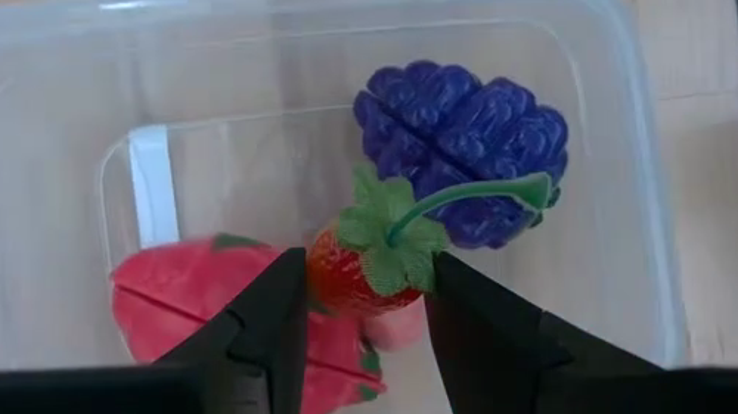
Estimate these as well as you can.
- the small red strawberry at (x=357, y=274) depth value: 9.4cm.
- camera depth of the point at (x=288, y=118): 15.8cm.
- farther-by the point at (x=154, y=227) vs the point at (x=498, y=199): 2.2cm.
- more distant: the point at (x=201, y=268) or the point at (x=68, y=227): The point at (x=68, y=227).
- camera-to-point at (x=712, y=345) distance: 19.3cm.
- viewer distance to the point at (x=509, y=58): 17.5cm.
